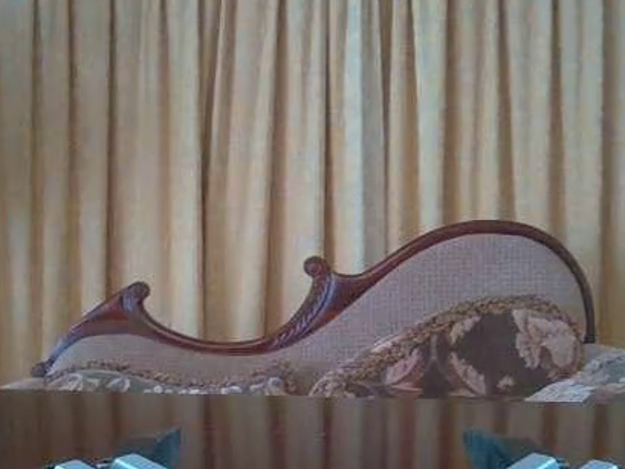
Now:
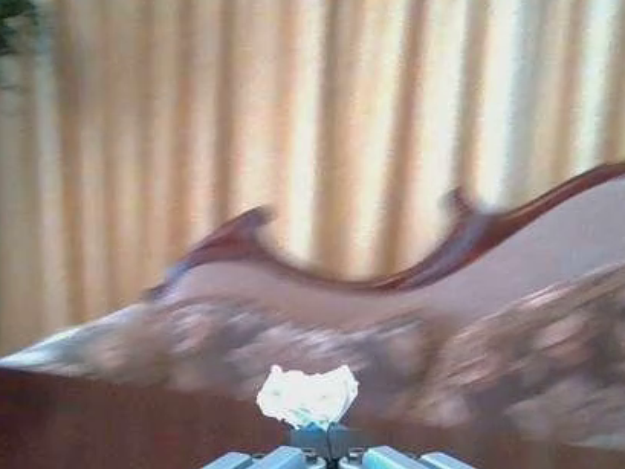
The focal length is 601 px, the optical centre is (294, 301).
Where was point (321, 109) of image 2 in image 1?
[200, 196]
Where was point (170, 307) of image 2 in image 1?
[53, 376]
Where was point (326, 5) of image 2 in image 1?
[199, 107]
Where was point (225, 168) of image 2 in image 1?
[113, 253]
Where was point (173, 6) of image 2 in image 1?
[60, 110]
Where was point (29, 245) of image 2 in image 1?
out of view
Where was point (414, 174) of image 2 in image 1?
[287, 250]
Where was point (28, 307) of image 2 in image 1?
out of view
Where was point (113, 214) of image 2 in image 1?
[4, 301]
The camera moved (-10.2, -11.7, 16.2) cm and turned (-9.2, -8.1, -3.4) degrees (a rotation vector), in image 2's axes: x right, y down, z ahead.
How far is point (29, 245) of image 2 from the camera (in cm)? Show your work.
In image 1: out of view, so can't triangulate
Estimated depth ≈ 252.5 cm
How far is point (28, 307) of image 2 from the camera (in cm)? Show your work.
In image 1: out of view, so can't triangulate
Estimated depth ≈ 258.7 cm
